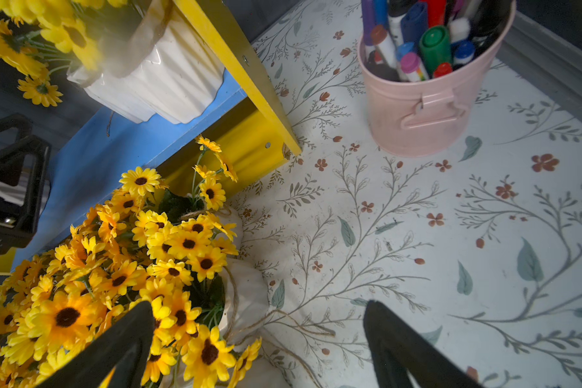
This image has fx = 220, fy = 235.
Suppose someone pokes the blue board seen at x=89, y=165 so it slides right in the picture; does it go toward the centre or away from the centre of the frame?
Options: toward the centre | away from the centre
toward the centre
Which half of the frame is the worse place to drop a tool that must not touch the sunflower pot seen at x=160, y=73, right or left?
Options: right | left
left
